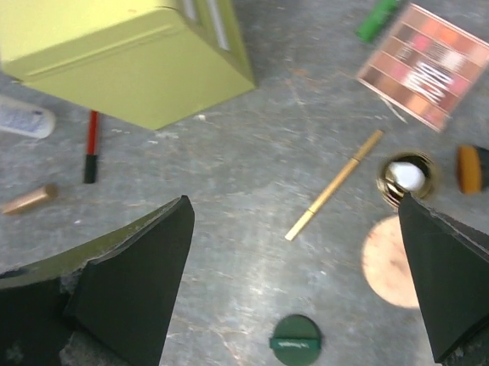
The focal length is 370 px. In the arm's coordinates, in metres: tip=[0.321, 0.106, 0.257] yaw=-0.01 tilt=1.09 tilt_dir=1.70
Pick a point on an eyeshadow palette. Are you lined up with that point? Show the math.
Eyeshadow palette: at (429, 60)
Going straight down, the gripper lands at: (362, 221)
Offset right in the picture ≈ 0.077 m
Offset up in the picture ≈ 0.164 m
Picture right, in the arm's axes = (cos(yaw), sin(yaw)) = (cos(-0.01), sin(-0.01)) = (1.000, -0.010)
Picture up, in the arm's axes = (-sin(yaw), cos(yaw)) = (0.010, 1.000)
Move = offset right · picture right + offset up · picture up = 0.077 · (1.000, -0.010) + 0.164 · (0.010, 1.000) = (0.079, 0.163) m
New position = tip + move = (0.321, 0.106) + (0.079, 0.163) = (0.400, 0.269) m
Length of the move = √(0.079² + 0.163²) = 0.181 m
Lined up (within 0.02 m)? 0.181 ≥ 0.02, so no
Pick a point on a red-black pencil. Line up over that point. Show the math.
Red-black pencil: at (92, 155)
Going straight down, the gripper lands at: (362, 221)
Offset right in the picture ≈ -0.349 m
Offset up in the picture ≈ 0.089 m
Picture right, in the arm's axes = (cos(yaw), sin(yaw)) = (cos(-0.01), sin(-0.01)) = (1.000, -0.010)
Picture up, in the arm's axes = (-sin(yaw), cos(yaw)) = (0.010, 1.000)
Move = offset right · picture right + offset up · picture up = -0.349 · (1.000, -0.010) + 0.089 · (0.010, 1.000) = (-0.348, 0.092) m
New position = tip + move = (0.321, 0.106) + (-0.348, 0.092) = (-0.027, 0.198) m
Length of the move = √((-0.348)² + 0.092²) = 0.360 m
Already lined up (within 0.02 m)? 0.360 ≥ 0.02, so no
